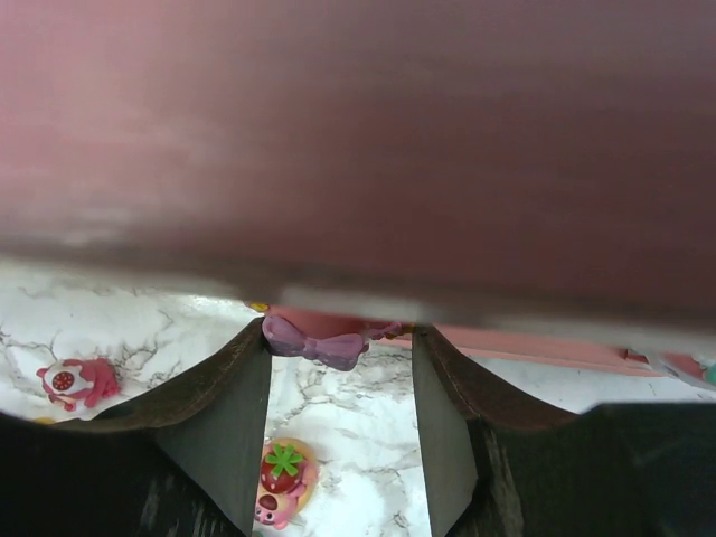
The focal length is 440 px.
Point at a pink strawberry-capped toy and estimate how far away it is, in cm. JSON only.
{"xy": [71, 380], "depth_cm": 31.8}
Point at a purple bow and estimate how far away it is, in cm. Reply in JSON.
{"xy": [339, 351], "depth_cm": 12.9}
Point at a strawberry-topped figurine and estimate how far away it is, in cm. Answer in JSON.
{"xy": [289, 469], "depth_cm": 30.9}
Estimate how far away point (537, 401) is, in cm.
8.0
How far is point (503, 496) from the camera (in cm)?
5.7
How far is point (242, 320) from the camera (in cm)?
38.0
